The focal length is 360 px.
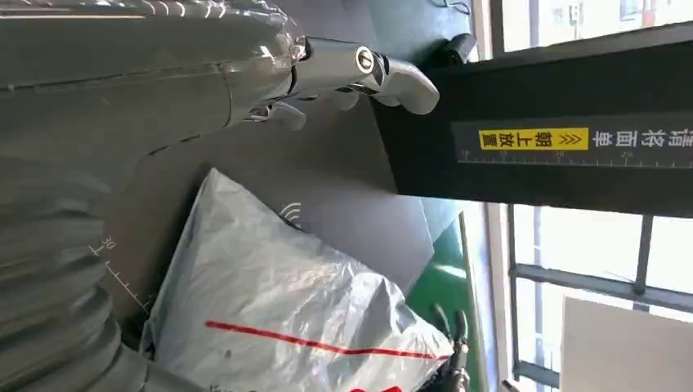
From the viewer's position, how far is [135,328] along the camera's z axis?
12.4 centimetres

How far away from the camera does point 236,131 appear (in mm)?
141

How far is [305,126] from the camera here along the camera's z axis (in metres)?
0.16

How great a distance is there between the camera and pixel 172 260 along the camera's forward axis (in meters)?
0.12
